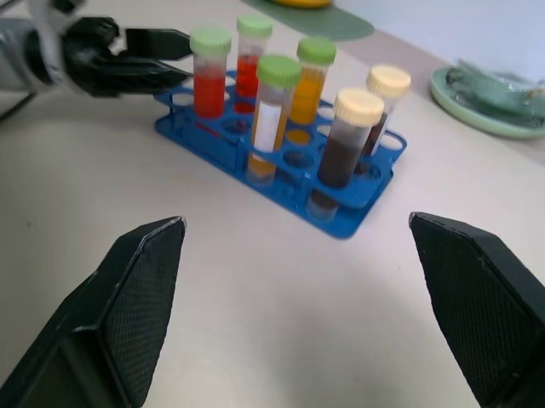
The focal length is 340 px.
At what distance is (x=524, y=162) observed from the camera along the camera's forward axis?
0.423 metres

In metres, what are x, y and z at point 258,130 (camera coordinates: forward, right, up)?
(0.276, -0.008, 0.059)

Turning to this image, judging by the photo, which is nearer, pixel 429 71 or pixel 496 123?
pixel 496 123

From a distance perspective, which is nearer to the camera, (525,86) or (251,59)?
(251,59)

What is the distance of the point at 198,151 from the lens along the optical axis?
1.093 feet

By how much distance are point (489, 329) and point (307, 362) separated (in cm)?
16.5

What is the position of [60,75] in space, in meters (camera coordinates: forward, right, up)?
(0.274, -0.170, 0.105)

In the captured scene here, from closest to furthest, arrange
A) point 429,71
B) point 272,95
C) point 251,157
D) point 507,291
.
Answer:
1. point 507,291
2. point 272,95
3. point 251,157
4. point 429,71

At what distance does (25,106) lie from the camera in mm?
359

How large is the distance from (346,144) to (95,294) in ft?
0.679

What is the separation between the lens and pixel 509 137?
462mm

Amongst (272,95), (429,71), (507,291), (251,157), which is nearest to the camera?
(507,291)

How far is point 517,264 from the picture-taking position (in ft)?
0.220

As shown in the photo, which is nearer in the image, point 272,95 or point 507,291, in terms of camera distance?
point 507,291

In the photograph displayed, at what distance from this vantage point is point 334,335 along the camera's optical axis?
0.746 feet

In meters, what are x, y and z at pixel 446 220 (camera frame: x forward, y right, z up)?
(0.089, 0.047, -0.005)

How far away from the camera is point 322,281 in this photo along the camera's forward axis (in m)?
0.258

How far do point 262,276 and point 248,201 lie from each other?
0.082 metres

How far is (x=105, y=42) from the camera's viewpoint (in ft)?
0.906

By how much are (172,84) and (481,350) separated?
0.275m

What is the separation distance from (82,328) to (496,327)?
7.6 cm

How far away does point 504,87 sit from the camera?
452mm

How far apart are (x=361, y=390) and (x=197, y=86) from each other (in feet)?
0.874
